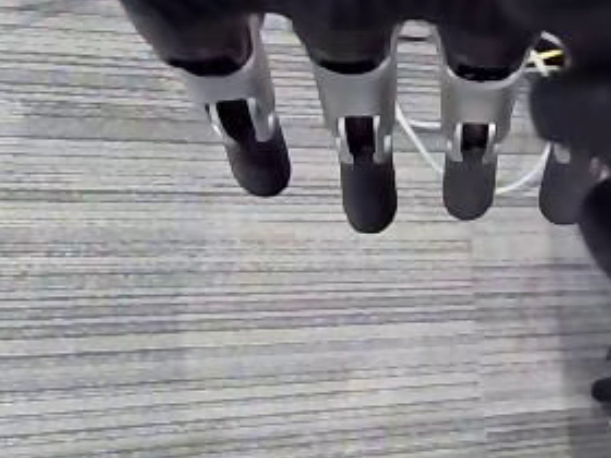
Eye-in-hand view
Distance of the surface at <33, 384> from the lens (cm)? 64.3 cm
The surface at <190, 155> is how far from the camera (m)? 0.698 m
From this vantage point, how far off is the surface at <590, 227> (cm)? 6.5 cm
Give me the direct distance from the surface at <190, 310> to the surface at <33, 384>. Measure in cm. 14.6 cm
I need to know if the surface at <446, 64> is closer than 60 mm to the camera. nope
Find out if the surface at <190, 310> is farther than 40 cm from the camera yep
